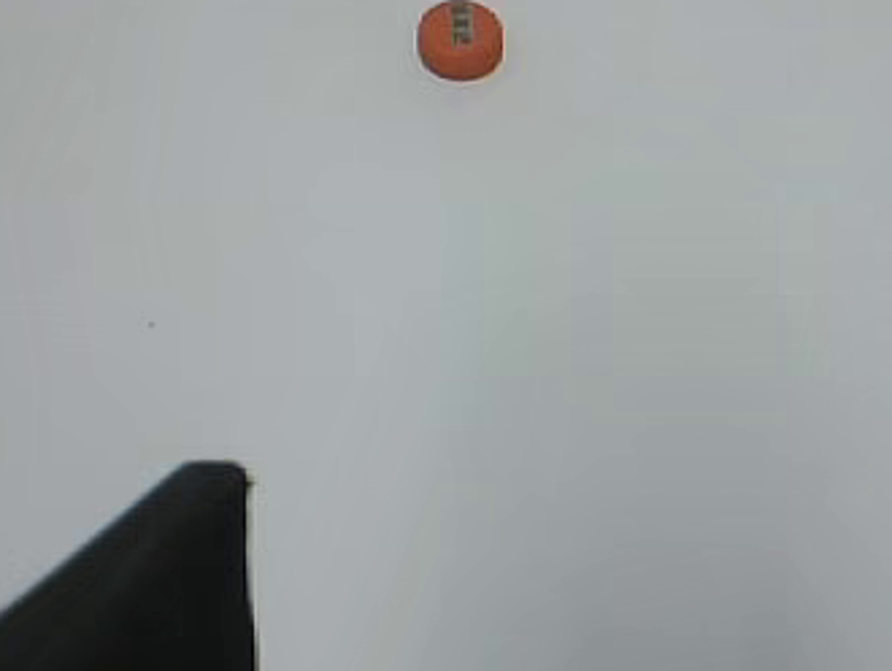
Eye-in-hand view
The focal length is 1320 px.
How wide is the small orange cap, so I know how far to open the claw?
Roughly 27 millimetres.
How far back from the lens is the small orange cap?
Roughly 444 millimetres.
